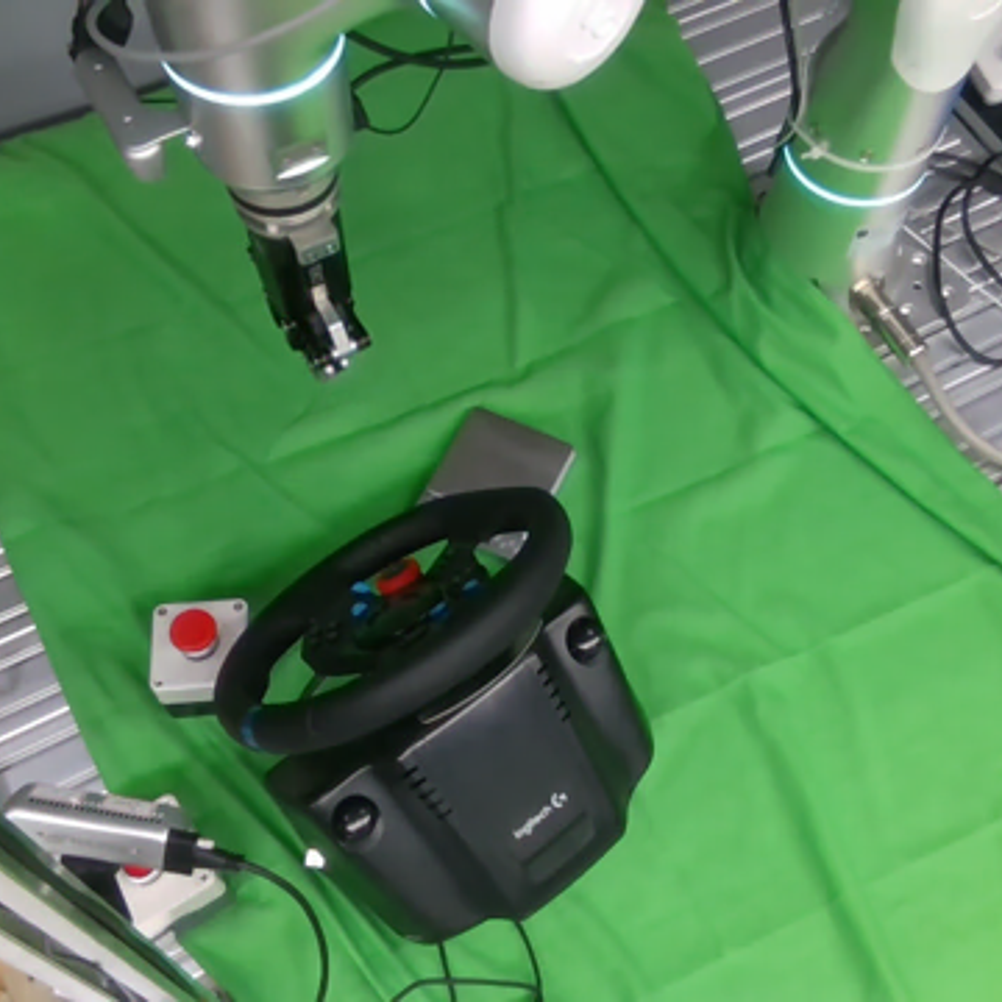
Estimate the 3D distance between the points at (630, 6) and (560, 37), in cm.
4.7
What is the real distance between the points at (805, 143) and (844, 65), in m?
0.088
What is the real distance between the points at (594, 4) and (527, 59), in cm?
4.1
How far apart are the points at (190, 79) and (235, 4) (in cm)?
6.6
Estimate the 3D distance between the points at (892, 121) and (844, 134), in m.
0.040
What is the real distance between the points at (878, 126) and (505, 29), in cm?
47.7
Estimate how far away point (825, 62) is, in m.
0.998
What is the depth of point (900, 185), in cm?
106.3
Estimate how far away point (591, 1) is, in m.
0.617
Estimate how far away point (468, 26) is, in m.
0.641
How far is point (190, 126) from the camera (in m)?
0.717
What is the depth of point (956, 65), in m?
0.951
